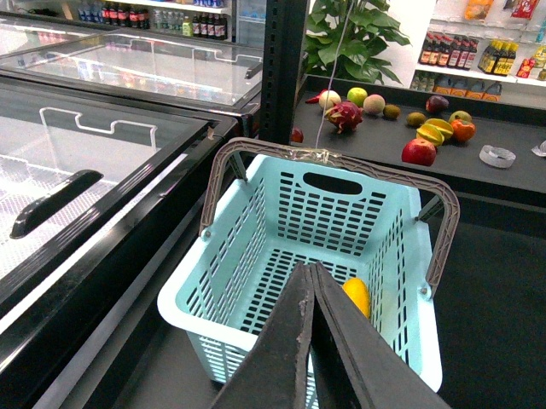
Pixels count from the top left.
Which would the camera see as farther away: the spot at (79, 332) or the spot at (353, 204)?
Answer:
the spot at (353, 204)
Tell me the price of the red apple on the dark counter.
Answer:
I can't tell the apple's price from this photo.
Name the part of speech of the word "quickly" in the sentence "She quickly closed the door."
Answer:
The word "quickly" is an adverb.
Depth of the spot at (123, 124) from the viewer? Round it. Say it as you would aloud.
Answer:
eighty-eight centimetres
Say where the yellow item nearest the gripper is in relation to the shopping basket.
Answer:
The yellow item is inside the shopping basket.
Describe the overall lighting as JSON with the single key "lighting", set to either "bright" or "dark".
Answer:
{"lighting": "bright"}
please estimate depth for the aqua basket at (257, 231)
Round it. Say it as you would aloud.
Answer:
sixty-three centimetres
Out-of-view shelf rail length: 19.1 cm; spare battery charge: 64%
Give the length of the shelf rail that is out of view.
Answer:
The shelf rail is 19.1 cm long.
